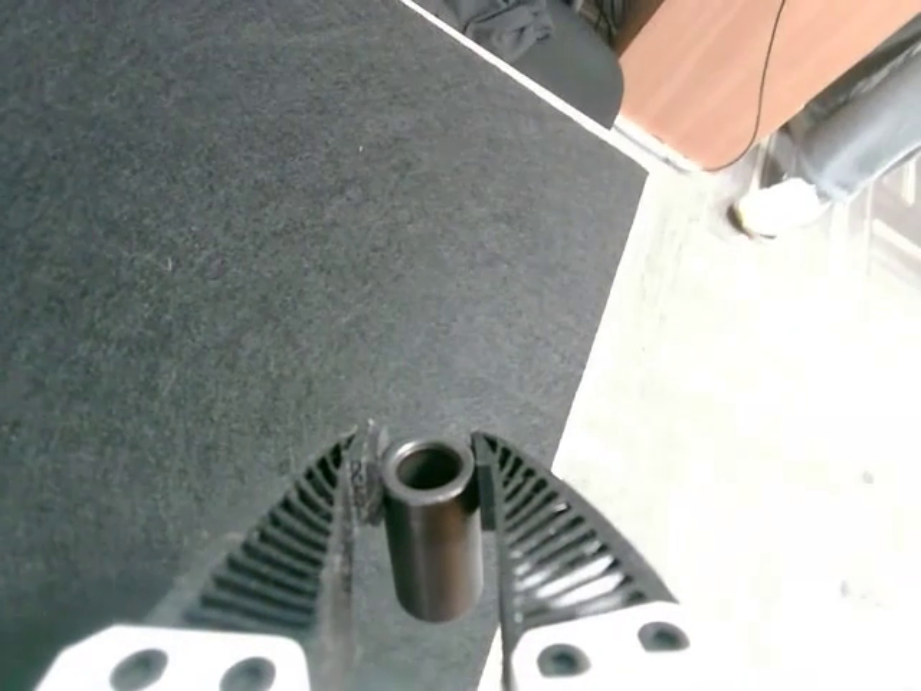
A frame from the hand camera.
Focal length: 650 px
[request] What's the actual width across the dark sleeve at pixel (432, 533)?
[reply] Around 1.8 cm across.
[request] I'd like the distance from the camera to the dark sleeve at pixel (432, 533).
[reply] I'd say 12.0 cm.
